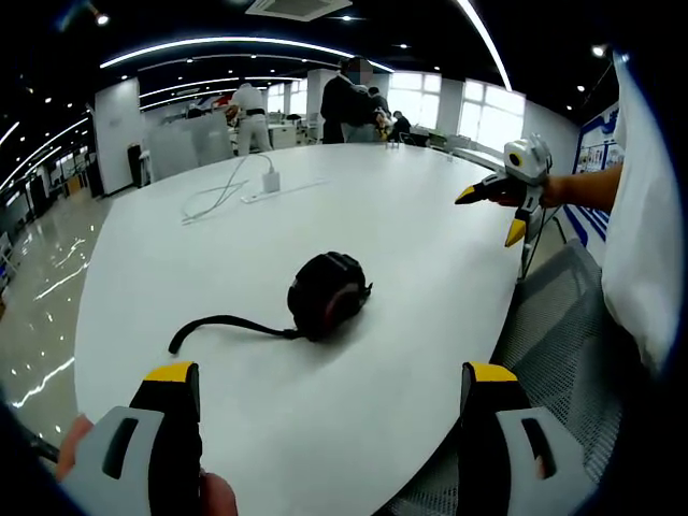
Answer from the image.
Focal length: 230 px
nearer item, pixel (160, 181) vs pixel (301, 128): pixel (160, 181)
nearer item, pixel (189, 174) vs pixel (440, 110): pixel (189, 174)
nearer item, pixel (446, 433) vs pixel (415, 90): pixel (446, 433)
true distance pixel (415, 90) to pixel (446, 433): 249.2 in
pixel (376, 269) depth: 13.9 in
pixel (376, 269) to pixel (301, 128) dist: 203.8 in
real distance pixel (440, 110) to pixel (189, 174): 217.4 in
